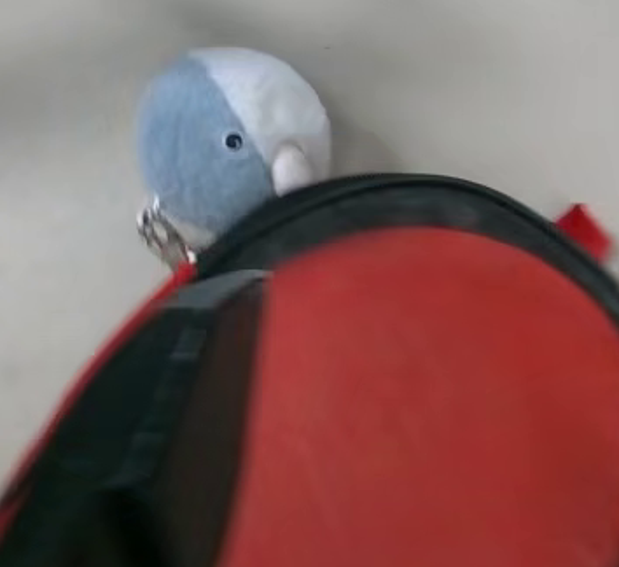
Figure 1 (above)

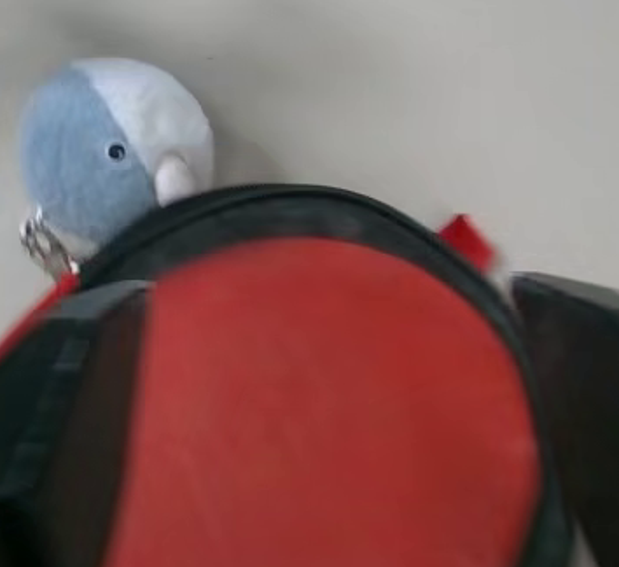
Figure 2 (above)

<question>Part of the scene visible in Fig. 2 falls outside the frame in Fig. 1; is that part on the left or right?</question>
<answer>right</answer>
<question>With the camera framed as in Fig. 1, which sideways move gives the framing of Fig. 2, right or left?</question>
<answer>right</answer>
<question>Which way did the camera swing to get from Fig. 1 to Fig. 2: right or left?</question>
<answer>right</answer>
